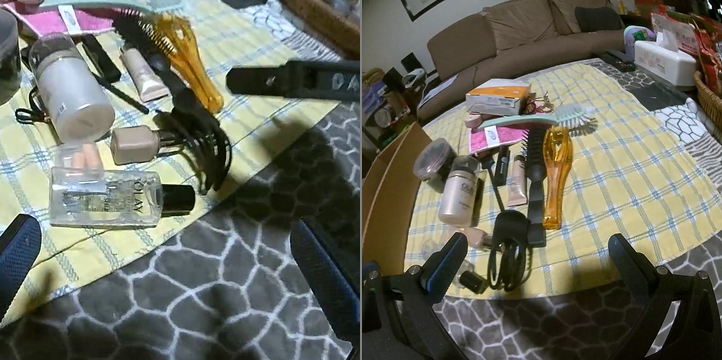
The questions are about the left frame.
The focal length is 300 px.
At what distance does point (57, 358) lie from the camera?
150 mm

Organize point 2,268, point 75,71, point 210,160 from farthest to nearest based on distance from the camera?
1. point 210,160
2. point 75,71
3. point 2,268

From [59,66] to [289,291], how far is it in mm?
250

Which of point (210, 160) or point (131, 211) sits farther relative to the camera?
point (210, 160)

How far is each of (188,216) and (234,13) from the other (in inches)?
14.37

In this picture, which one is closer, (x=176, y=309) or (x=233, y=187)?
(x=176, y=309)

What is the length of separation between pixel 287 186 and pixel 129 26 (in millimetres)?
252

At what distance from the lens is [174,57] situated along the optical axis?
31.1cm

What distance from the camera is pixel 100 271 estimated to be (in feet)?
0.604

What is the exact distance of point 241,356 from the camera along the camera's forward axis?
6.97 inches

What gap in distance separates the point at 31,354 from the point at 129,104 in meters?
0.224

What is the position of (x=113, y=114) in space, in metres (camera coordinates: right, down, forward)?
(-0.051, -0.050, 0.223)

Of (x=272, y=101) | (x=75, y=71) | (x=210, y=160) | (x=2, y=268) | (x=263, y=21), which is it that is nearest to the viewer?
(x=2, y=268)

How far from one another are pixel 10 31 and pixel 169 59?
173mm

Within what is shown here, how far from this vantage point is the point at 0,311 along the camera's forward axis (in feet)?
0.249

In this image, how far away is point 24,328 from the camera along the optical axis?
0.153 metres

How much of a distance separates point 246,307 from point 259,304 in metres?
0.010

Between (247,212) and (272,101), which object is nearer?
(247,212)

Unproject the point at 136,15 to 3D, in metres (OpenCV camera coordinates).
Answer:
(-0.055, -0.210, 0.340)

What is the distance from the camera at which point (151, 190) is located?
0.646ft

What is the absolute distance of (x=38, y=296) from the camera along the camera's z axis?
165mm

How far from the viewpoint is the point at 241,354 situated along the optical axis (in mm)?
178

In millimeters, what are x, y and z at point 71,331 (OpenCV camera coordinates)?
(-65, 97, 162)
